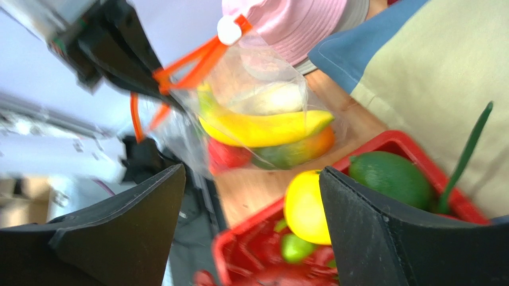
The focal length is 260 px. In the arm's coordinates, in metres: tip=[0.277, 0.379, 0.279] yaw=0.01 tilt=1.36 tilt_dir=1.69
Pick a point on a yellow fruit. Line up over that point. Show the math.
Yellow fruit: pixel (304, 205)
Where the gripper would land: (313, 209)
Gap right in the picture ~ -0.008 m
Gap up in the picture ~ 0.004 m
Picture right, in the arm's axes = (cos(yaw), sin(yaw)) = (cos(0.01), sin(0.01)) = (1.000, 0.010)
Picture up, in the arm's axes = (-sin(yaw), cos(yaw)) = (-0.010, 1.000)
Move = gap right * picture right + gap up * picture up = -0.008 * (1.000, 0.010) + 0.004 * (-0.010, 1.000) = (-0.008, 0.004) m
New position = tip + move = (0.277, 0.379) + (-0.008, 0.004) = (0.269, 0.383) m
Length of the move = sqrt((-0.008)**2 + 0.004**2) = 0.009 m
Lined up to begin with (within 0.02 m)? 0.009 < 0.02, so yes
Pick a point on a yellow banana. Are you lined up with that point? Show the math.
Yellow banana: pixel (263, 128)
Where the gripper would land: (313, 209)
Gap right in the picture ~ -0.024 m
Gap up in the picture ~ 0.069 m
Picture right, in the arm's axes = (cos(yaw), sin(yaw)) = (cos(0.01), sin(0.01)) = (1.000, 0.010)
Picture up, in the arm's axes = (-sin(yaw), cos(yaw)) = (-0.010, 1.000)
Move = gap right * picture right + gap up * picture up = -0.024 * (1.000, 0.010) + 0.069 * (-0.010, 1.000) = (-0.025, 0.069) m
New position = tip + move = (0.277, 0.379) + (-0.025, 0.069) = (0.252, 0.448) m
Length of the move = sqrt((-0.025)**2 + 0.069**2) = 0.073 m
Lined up (within 0.02 m)? 0.073 >= 0.02, so no
